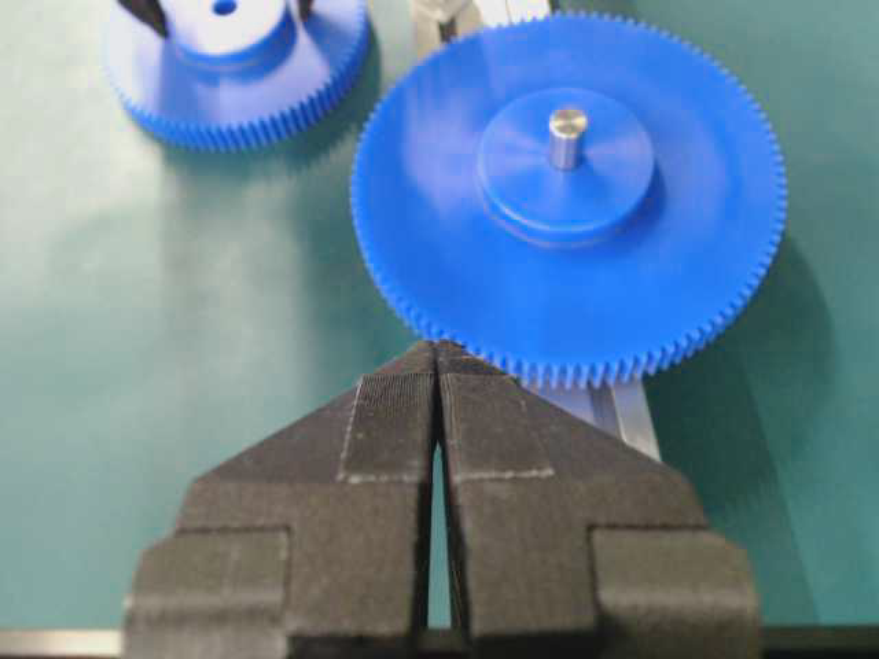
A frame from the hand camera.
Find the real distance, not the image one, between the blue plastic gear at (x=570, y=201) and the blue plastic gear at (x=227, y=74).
17.6 cm
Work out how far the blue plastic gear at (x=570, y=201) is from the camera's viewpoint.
29.0 cm
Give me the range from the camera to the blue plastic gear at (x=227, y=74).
38.3 cm
